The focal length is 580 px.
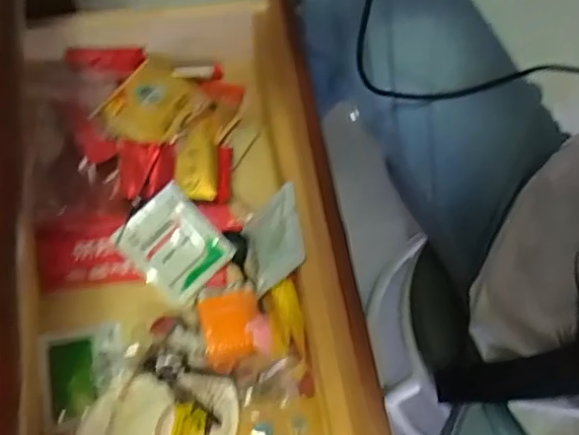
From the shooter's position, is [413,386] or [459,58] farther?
[413,386]

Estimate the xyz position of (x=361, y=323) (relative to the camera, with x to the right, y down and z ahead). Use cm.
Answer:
(4.9, 7.3, 39.5)

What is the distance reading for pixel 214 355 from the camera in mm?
482

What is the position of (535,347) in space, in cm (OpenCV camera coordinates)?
(17.2, 9.0, 39.9)

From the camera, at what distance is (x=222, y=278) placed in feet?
1.743

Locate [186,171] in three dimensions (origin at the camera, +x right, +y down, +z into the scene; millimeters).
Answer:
(-94, -41, 528)

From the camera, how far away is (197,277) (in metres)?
0.525

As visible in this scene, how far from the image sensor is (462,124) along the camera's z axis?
535 millimetres

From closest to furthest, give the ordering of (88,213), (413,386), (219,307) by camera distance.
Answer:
(219,307), (88,213), (413,386)

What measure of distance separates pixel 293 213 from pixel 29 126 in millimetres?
276

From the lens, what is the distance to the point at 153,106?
1.849 ft

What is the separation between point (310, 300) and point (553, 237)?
184mm

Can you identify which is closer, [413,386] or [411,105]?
[411,105]

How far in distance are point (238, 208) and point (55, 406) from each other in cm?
23.7

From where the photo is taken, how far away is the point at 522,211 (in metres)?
0.473

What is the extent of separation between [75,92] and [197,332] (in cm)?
26.0

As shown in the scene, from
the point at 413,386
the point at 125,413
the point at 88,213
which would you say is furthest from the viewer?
the point at 413,386

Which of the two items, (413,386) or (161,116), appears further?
(413,386)

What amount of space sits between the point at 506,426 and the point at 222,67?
43.3cm

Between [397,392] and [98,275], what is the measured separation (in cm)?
34.7

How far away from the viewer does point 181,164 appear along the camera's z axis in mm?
529

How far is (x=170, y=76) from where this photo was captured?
1.916 feet

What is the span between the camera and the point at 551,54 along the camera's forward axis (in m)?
0.500
